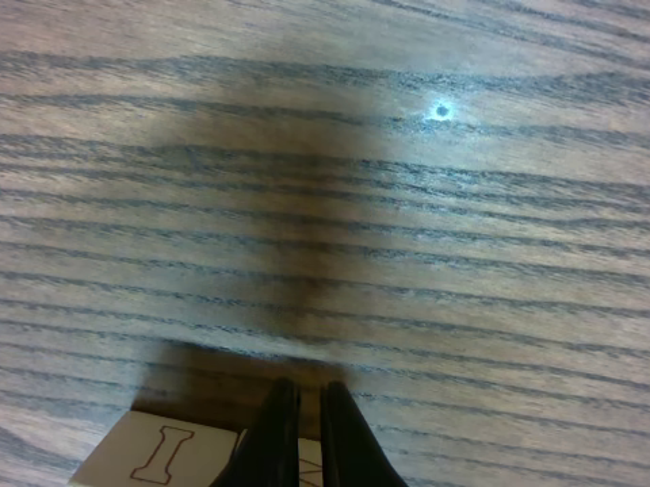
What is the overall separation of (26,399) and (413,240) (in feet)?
0.367

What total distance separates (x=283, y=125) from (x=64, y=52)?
5.5 cm

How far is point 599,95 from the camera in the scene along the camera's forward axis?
103 mm

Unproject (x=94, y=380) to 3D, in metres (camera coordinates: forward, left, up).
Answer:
(0.116, 0.062, -0.037)

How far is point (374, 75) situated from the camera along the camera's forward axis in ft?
0.337

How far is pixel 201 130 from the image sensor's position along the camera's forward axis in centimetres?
10.5

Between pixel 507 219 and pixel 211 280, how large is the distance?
0.075 metres

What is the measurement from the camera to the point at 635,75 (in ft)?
0.334

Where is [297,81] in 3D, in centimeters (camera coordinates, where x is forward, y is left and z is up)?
(10.3, 0.7, 3.8)

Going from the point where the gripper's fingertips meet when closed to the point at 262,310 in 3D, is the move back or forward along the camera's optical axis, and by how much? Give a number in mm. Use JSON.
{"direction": "forward", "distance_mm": 18}

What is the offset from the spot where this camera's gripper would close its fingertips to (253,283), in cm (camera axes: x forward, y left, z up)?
(1.7, 1.7, 2.4)

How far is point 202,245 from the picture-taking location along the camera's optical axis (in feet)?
0.361

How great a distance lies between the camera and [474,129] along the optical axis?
105 mm

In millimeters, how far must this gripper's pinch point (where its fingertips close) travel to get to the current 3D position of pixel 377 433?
32

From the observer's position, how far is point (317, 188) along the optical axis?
107 millimetres

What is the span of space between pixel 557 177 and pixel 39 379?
0.143 meters

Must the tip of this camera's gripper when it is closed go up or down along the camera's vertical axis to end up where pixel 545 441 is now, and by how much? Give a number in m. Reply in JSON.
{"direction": "down", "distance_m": 0.019}

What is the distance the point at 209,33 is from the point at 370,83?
39mm

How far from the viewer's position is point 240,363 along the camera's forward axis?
115 millimetres

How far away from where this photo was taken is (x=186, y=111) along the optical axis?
0.343 feet

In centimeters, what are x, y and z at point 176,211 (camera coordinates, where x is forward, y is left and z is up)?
(10.9, 3.7, 0.8)

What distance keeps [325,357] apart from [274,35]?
80 millimetres
